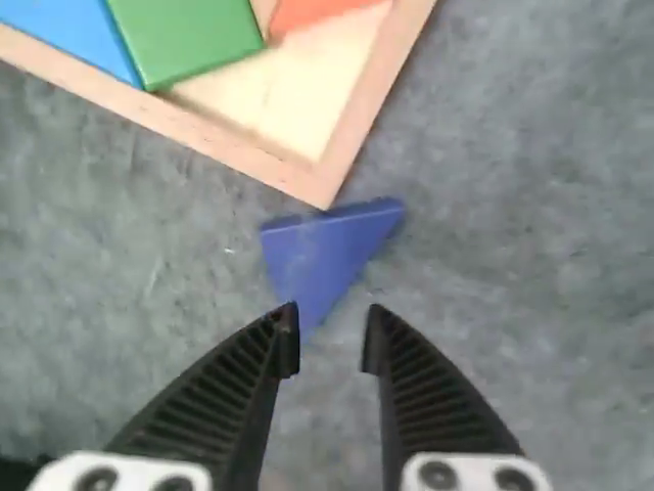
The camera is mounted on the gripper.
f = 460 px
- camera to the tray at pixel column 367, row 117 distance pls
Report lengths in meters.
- around 0.136 m
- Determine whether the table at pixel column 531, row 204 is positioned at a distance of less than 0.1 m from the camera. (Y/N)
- N
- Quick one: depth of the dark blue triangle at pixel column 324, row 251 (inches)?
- around 6.0 in
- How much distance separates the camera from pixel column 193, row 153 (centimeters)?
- around 14.8 cm
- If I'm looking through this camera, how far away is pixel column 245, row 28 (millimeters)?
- around 127 mm
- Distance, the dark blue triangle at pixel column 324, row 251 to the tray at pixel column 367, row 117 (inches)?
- around 1.8 in
